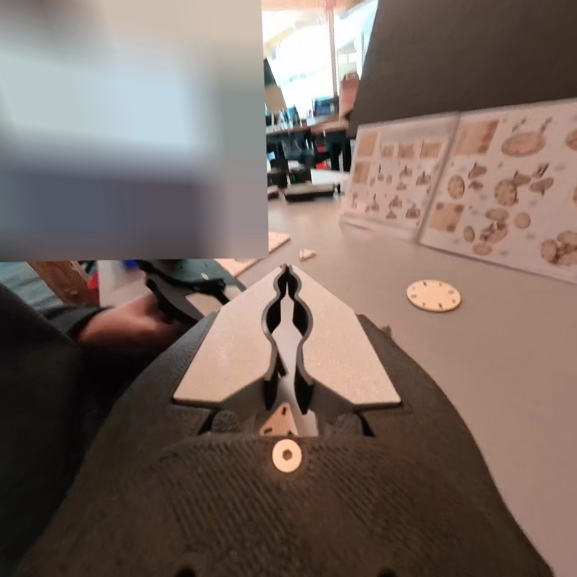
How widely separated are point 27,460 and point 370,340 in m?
0.230

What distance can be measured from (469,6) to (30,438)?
2.069ft

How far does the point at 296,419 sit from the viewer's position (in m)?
0.195

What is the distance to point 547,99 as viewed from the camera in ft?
0.859

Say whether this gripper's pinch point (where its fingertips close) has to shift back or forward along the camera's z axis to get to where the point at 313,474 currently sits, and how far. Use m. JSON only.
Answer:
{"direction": "back", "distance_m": 0.105}

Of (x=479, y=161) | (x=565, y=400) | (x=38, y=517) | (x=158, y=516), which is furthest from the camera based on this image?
(x=479, y=161)

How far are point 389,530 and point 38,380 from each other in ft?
0.836

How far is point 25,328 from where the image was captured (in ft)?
0.641

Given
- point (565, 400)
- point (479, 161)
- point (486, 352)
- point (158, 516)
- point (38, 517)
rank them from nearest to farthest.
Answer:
point (158, 516)
point (38, 517)
point (565, 400)
point (486, 352)
point (479, 161)

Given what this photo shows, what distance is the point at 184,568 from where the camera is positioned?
3.7 centimetres

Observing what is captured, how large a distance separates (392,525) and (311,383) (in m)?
0.033

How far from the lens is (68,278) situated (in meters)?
1.606

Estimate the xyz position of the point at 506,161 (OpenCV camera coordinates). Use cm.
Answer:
(25.3, -14.7, 28.2)

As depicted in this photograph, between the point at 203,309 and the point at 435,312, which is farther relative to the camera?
the point at 435,312

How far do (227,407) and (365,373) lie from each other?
40 millimetres

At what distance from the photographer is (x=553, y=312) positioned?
23.2cm

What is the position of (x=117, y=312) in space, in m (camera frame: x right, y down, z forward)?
(-0.164, 0.023, 0.232)

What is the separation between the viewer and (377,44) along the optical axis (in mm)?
414

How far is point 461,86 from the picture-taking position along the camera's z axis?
322 millimetres

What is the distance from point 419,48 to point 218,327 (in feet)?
1.672

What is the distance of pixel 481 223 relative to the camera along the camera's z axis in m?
0.308

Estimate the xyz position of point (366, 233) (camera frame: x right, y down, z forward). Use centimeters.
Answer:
(14.1, -9.9, 43.6)

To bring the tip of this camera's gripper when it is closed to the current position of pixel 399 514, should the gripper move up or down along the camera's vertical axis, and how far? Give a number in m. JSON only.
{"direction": "down", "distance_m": 0.054}

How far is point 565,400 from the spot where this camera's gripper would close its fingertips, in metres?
0.219

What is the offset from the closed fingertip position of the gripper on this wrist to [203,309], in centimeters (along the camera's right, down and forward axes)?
(-6.8, 3.1, 4.2)

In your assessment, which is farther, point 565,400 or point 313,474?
point 565,400
